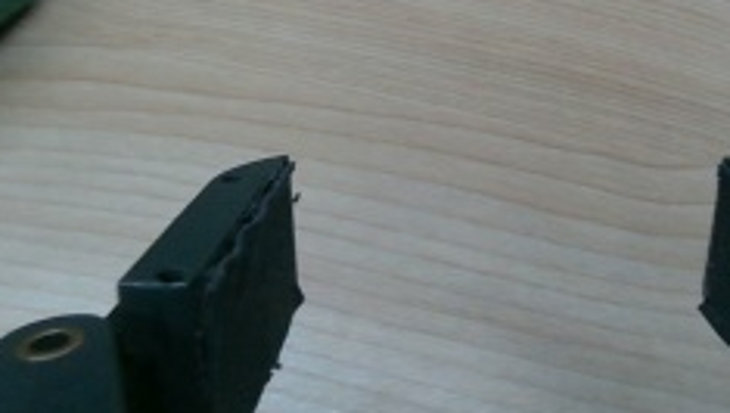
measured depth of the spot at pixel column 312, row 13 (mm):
200
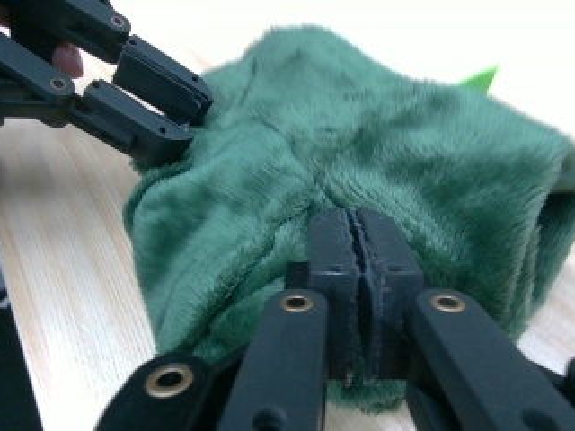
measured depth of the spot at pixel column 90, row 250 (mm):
199
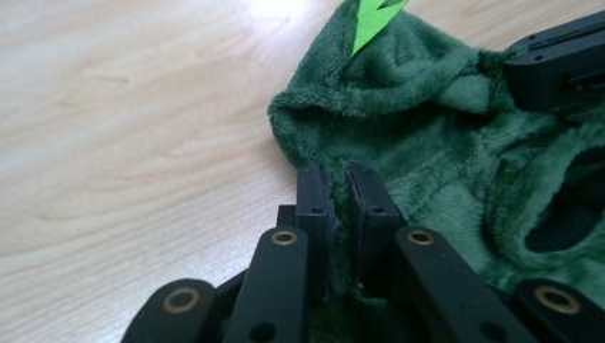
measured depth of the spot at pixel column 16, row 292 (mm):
114
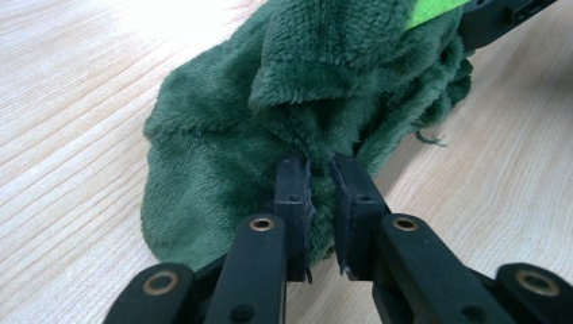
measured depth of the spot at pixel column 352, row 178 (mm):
85
